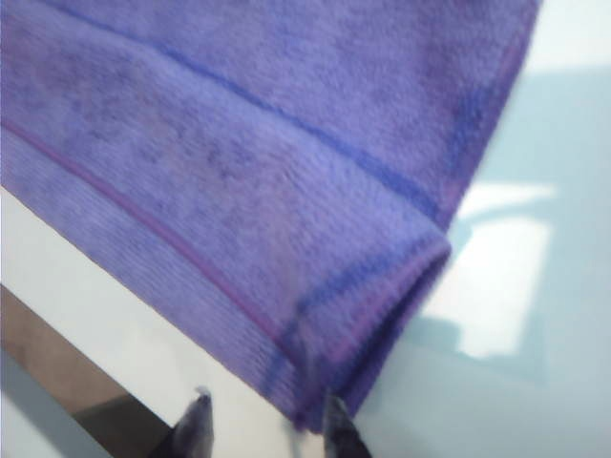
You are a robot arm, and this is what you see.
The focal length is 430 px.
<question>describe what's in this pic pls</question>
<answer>A folded purple cloth lies on a pale, shiny surface with reflected light at the right and dark gripper tips at the bottom edge.</answer>
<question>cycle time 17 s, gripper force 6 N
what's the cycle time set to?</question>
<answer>17 s</answer>
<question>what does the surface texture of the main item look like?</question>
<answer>It has a soft, fuzzy, short-pile texture like terry or microfiber.</answer>
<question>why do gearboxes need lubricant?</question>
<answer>Lubricant reduces friction and wear between the gear teeth and helps carry heat away.</answer>
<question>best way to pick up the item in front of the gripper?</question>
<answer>Pinch a folded edge or corner gently and lift slowly, since it's soft and will drape.</answer>
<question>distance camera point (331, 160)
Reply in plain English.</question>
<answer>Estimated at 130 mm.</answer>
